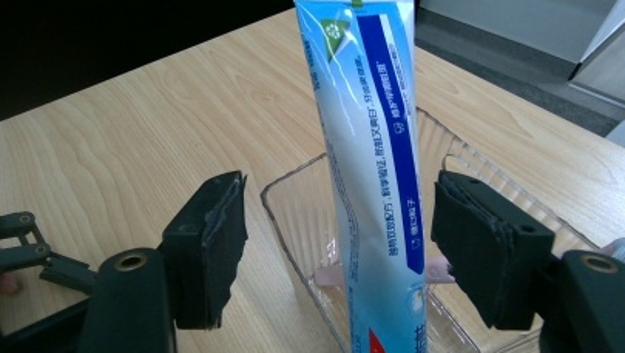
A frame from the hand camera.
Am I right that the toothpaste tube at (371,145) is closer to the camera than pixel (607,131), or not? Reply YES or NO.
YES
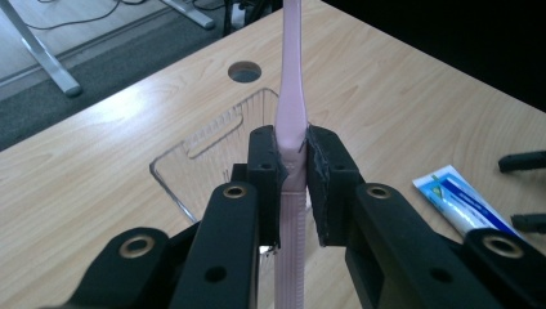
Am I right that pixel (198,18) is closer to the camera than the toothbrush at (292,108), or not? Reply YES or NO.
NO
